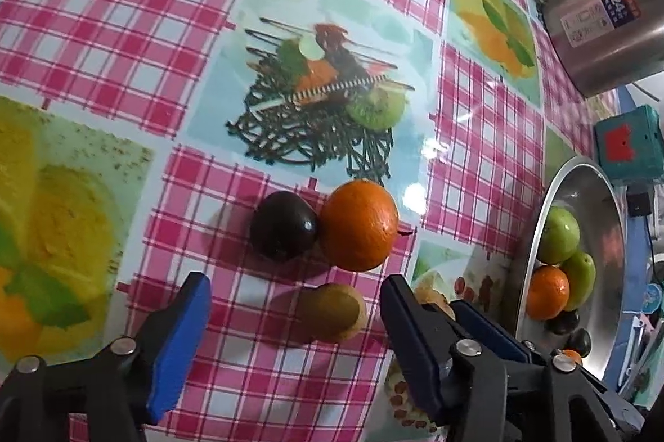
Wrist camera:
(1) Roughly how far is the dark plum at (283,224) from the small brown fruit at (332,311) in the actual scene?
a: 39mm b: 69mm
Solution: a: 39mm
(2) Would you mind estimating how wide the dark plum at (283,224) is?
a: 50mm b: 13mm c: 26mm
Solution: c: 26mm
(3) Depth to the small brown fruit at (332,311), please.
a: 566mm b: 126mm c: 1202mm d: 267mm
Solution: b: 126mm
(4) What distance separates the dark plum at (283,224) from the camera?
a: 79mm b: 124mm c: 50mm
Solution: b: 124mm
